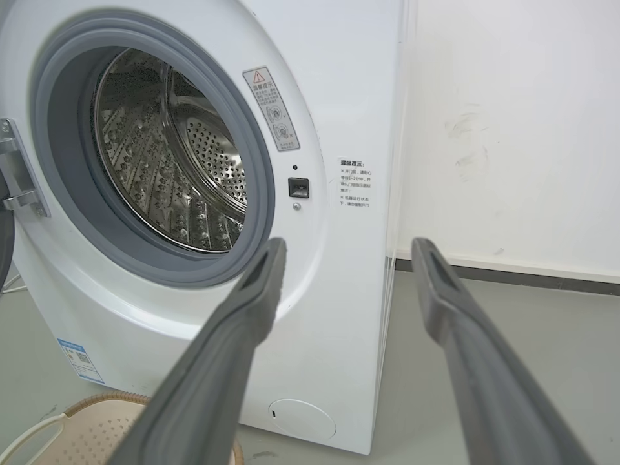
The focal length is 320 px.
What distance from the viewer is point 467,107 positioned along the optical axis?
2.429 feet

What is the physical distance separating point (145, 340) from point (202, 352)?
0.553 m

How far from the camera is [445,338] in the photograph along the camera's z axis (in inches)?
3.24

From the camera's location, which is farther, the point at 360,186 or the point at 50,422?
the point at 50,422

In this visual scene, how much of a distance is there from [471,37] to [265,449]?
0.938m

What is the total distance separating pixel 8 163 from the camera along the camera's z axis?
1.496 ft

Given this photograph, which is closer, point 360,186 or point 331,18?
point 331,18

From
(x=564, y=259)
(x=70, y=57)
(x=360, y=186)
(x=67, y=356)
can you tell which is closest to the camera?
(x=360, y=186)

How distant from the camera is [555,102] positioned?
0.669m

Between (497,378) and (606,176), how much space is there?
946mm

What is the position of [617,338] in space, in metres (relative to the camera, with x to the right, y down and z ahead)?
(0.748, 0.262, 0.689)

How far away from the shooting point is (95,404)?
51.2cm

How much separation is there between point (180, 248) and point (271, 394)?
28.0 centimetres

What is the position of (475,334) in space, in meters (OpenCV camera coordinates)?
(0.040, 0.025, 0.074)

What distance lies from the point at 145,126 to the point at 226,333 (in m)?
0.755

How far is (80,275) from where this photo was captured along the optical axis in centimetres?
53.7

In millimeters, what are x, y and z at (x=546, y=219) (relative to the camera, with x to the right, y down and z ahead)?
(631, -34, 791)

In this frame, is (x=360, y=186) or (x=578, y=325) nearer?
(x=360, y=186)

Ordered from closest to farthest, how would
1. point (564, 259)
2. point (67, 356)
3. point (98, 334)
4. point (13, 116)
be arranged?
point (13, 116) < point (98, 334) < point (67, 356) < point (564, 259)

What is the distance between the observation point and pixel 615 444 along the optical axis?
1.614 feet

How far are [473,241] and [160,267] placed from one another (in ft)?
2.614

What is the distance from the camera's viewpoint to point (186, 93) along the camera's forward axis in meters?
0.728

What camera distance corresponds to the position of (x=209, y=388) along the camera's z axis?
66 mm
